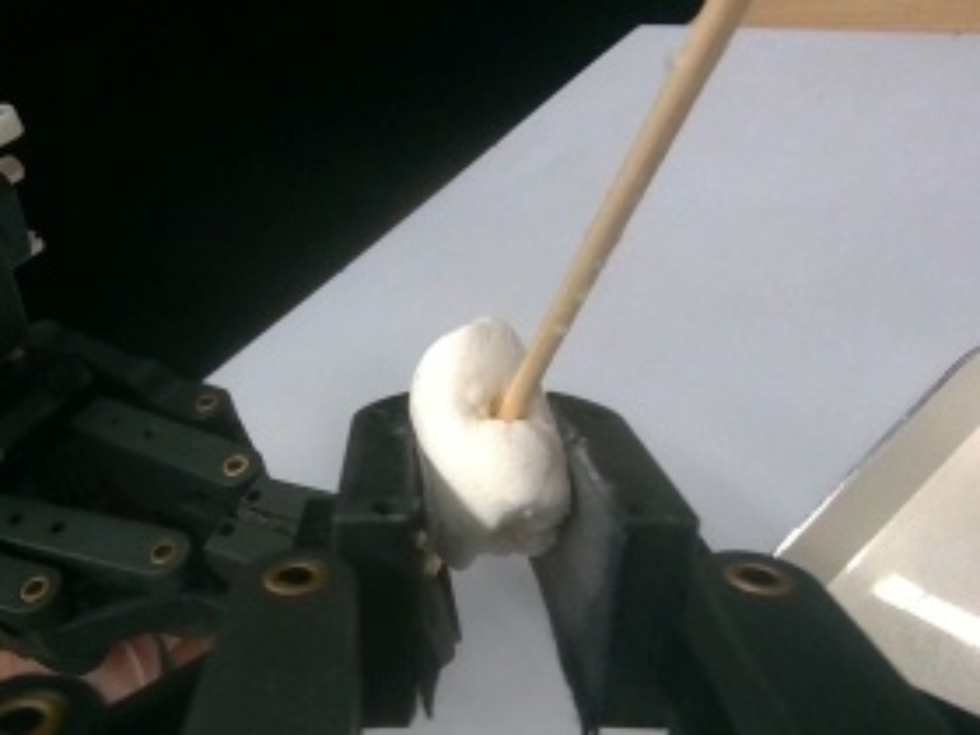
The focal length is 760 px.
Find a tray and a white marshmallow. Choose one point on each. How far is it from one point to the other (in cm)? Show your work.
Tray: at (974, 540), depth ≈ 19.2 cm
White marshmallow: at (495, 477), depth ≈ 8.7 cm
Offset in the image plane ≈ 13.7 cm
Depth offset = 19.2 − 8.7 = 10.5 cm
Straight-line distance = √(offset in the image plane² + depth offset²) = √(13.7² + 10.5²) = 17.3 cm
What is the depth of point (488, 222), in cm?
42.0
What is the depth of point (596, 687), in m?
0.082
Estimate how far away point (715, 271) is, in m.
0.306
